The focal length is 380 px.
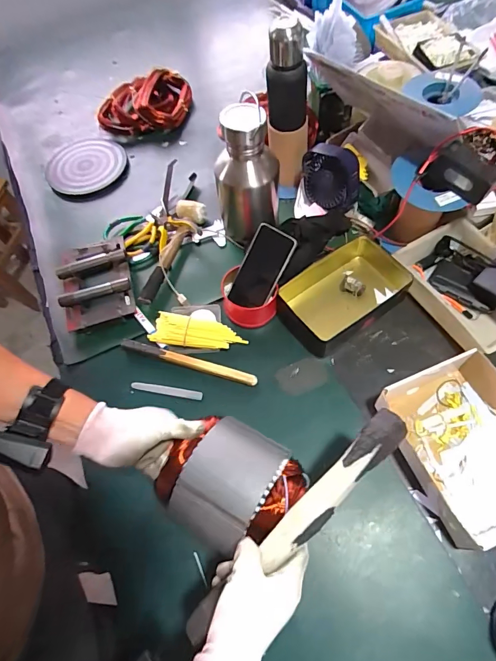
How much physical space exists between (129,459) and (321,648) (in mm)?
365

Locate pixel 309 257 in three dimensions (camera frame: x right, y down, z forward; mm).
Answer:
(125, -144, 776)

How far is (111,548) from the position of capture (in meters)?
0.629

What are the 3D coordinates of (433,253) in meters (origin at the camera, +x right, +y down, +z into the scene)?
(0.369, -0.151, 0.753)

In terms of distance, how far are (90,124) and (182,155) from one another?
325mm

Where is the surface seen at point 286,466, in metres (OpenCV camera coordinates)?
(0.051, 0.181, 0.496)

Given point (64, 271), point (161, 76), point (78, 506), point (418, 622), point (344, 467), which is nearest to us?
point (344, 467)

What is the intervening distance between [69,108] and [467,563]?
1.433m

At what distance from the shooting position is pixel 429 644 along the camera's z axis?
47.0 cm

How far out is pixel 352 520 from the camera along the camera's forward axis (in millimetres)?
558

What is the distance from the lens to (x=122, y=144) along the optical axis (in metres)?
1.076

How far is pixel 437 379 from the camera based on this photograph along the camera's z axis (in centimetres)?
65.6

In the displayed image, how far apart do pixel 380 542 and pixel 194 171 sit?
2.837ft

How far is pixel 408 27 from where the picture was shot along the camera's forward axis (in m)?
1.052

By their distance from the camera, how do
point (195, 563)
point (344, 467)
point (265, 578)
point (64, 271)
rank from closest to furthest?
point (265, 578) < point (344, 467) < point (195, 563) < point (64, 271)

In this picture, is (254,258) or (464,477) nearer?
(464,477)

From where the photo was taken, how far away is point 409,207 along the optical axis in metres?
0.735

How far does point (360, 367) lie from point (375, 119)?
1.760 ft

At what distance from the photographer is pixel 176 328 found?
0.721 m

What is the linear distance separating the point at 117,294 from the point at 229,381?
0.290 metres

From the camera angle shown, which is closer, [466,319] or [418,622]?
[418,622]

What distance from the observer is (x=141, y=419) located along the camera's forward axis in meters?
0.480
